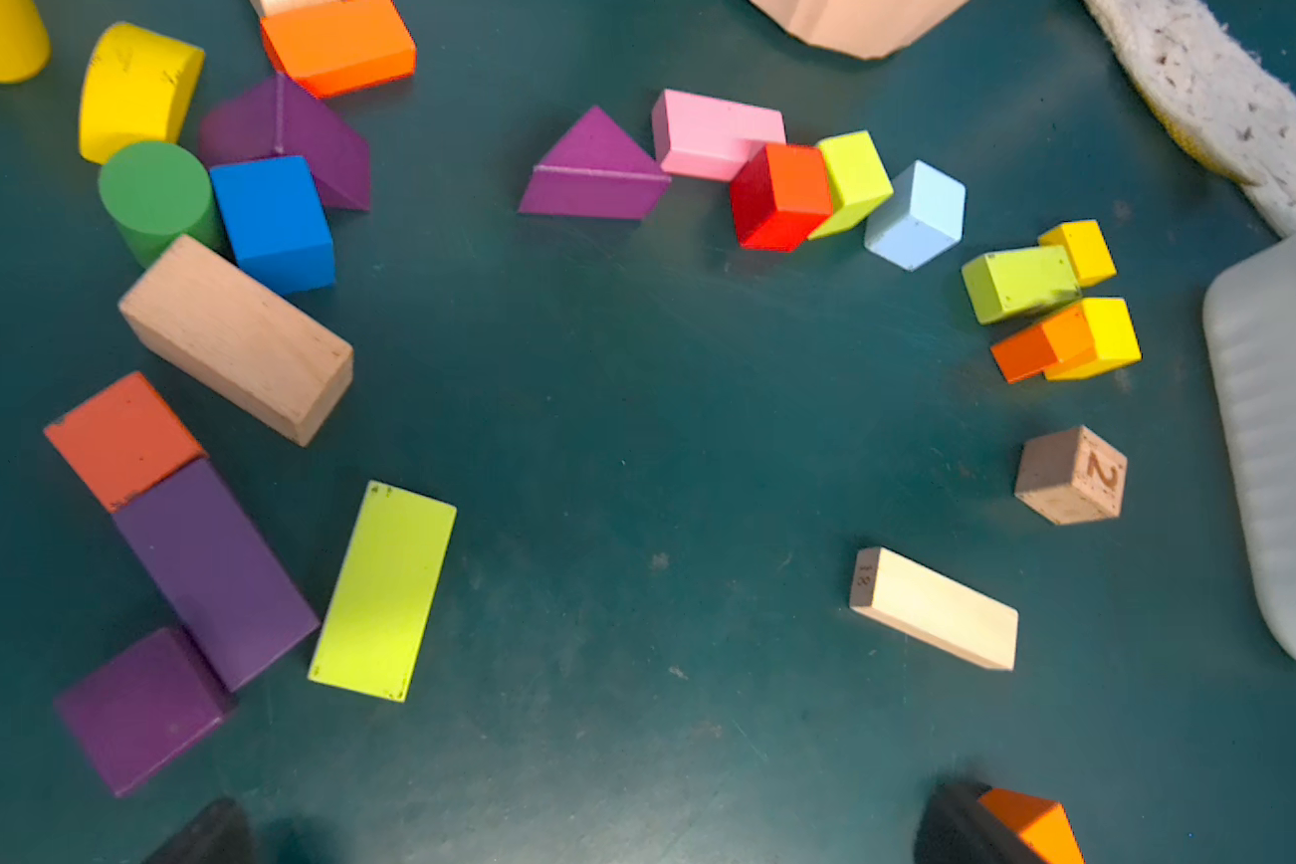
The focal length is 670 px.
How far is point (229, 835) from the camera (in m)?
0.09
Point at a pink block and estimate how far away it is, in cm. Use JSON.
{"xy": [710, 131], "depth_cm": 29.0}
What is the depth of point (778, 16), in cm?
32.7
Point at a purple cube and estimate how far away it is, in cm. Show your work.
Position in the image: (139, 712)
Opposite edges: (112, 660), (178, 755)
Size in pixels = √((178 - 112)² + (755 - 660)²) = 116 px
Physical size ≈ 2.9 cm
Depth = focal length · physical size / size in pixels = 670 · 2.9 / 116 = 16.8 cm
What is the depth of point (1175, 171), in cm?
42.5
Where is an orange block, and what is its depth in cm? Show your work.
Position in the image: (338, 48)
Opposite edges: (272, 63), (406, 29)
Size in pixels = √((406 - 272)² + (63 - 29)²) = 138 px
Physical size ≈ 5.1 cm
Depth = focal length · physical size / size in pixels = 670 · 5.1 / 138 = 24.8 cm
